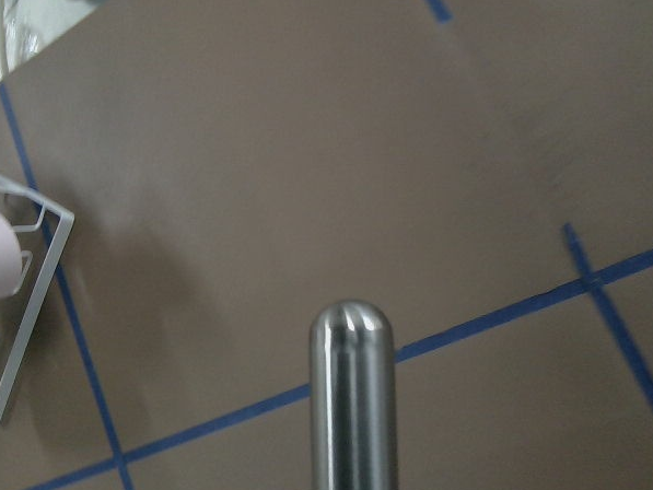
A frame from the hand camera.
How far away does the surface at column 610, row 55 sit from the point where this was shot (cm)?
Approximately 33.8cm.
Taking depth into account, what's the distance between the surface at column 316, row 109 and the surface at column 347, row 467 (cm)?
I get 33.8cm.
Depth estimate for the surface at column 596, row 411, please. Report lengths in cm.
I'd estimate 32.1cm.
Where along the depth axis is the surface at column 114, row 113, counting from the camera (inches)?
I'd estimate 18.9in.
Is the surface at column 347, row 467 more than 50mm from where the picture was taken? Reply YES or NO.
YES
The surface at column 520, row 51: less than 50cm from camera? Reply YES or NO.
YES
